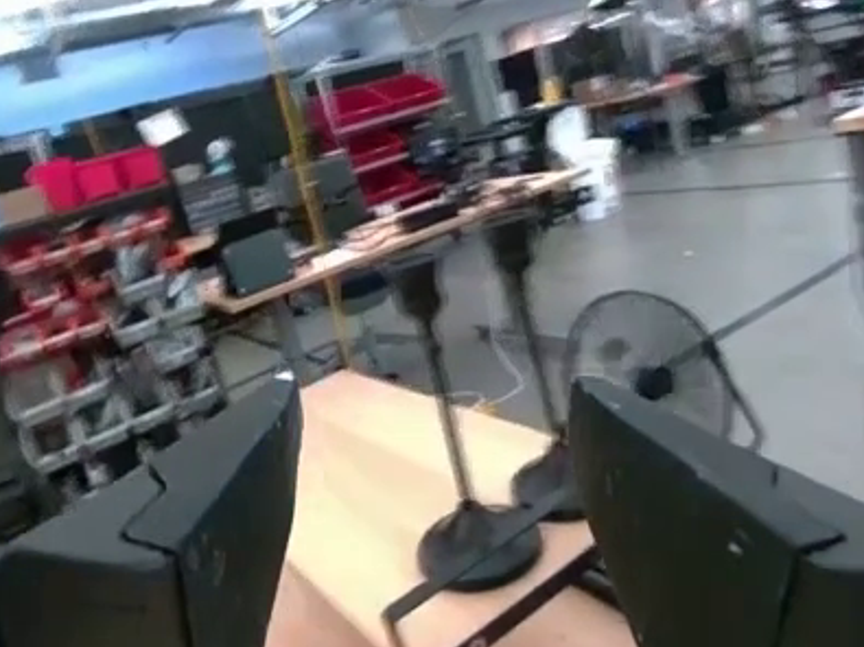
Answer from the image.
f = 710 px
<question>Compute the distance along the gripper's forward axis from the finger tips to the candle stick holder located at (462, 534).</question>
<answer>Roughly 218 mm ahead of the tips.</answer>
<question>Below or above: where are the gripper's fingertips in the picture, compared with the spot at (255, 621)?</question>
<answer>In the picture, the gripper's fingertips are above the spot at (255, 621).</answer>
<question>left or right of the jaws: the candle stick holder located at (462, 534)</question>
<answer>Going by the photo, right.</answer>
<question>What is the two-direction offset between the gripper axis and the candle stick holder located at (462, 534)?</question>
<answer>It's 44 mm right and 206 mm down in the gripper's frame.</answer>
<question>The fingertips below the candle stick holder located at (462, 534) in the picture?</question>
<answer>No.</answer>
